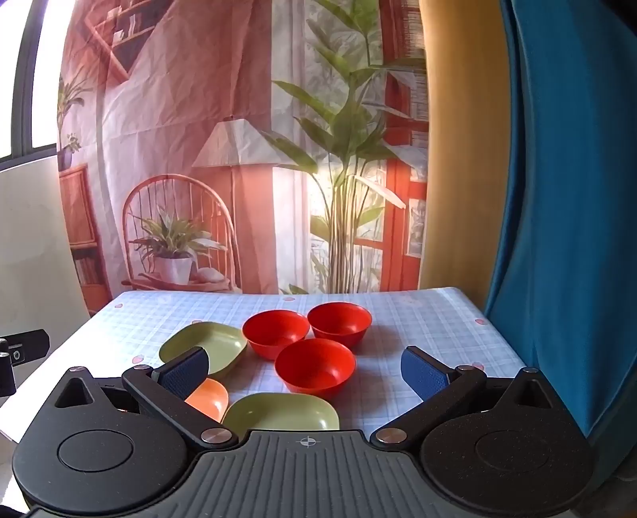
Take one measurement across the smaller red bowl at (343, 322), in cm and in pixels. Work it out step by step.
Actual span: about 11.6 cm
Edges: (309, 312), (365, 330)
Span in pixels = sqrt((365 - 309)^2 + (330 - 312)^2) = 59 px
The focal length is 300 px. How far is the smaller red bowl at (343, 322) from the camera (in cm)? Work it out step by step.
Distance = focal length * actual span / span in pixels = 300 * 11.6 / 59 = 59.0 cm
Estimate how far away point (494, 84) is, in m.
0.596
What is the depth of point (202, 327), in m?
0.578
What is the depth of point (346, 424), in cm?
38.4
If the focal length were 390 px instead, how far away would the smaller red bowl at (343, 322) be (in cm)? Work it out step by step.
Distance = focal length * actual span / span in pixels = 390 * 11.6 / 59 = 76.7 cm
